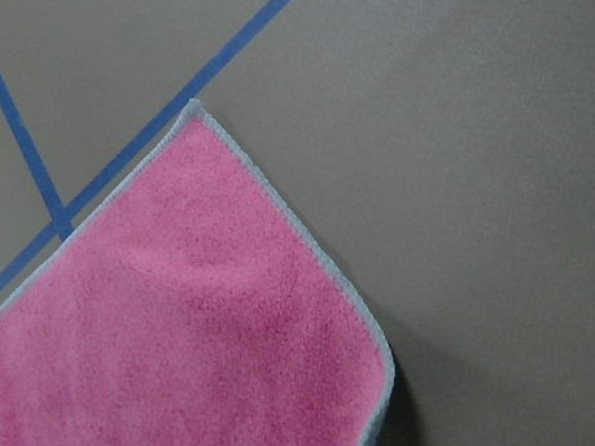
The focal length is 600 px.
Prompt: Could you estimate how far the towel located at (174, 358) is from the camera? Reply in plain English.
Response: Looking through the camera, the towel located at (174, 358) is about 265 mm away.

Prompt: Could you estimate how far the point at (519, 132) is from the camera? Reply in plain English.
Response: Looking through the camera, the point at (519, 132) is about 227 mm away.

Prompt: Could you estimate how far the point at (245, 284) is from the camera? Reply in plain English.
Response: Looking through the camera, the point at (245, 284) is about 259 mm away.

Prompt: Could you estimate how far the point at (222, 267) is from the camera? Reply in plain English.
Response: Looking through the camera, the point at (222, 267) is about 268 mm away.

